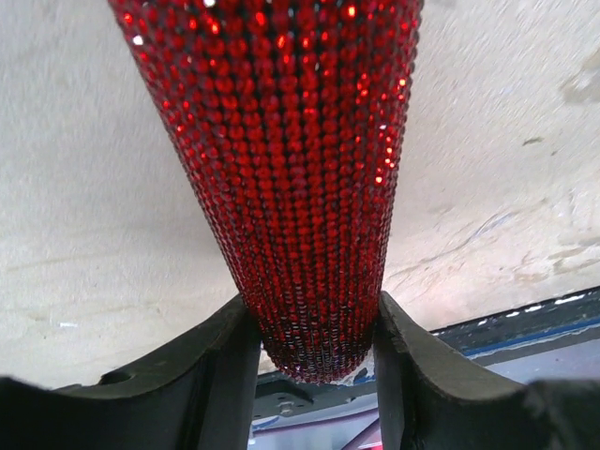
3D distance between point (145, 338) and the glittery red microphone at pixel (296, 159) - 18.8 centimeters.
3D distance between point (214, 265) and point (35, 241) - 6.0 centimeters.
3D distance between point (570, 172) and point (216, 128) - 13.6 centimeters.
3D distance between point (199, 310) and point (82, 265) - 6.0 centimeters.
less depth (point (35, 241) vs the glittery red microphone at pixel (296, 159)) - The glittery red microphone at pixel (296, 159).
distance from camera to point (570, 172) - 13.9 centimeters.
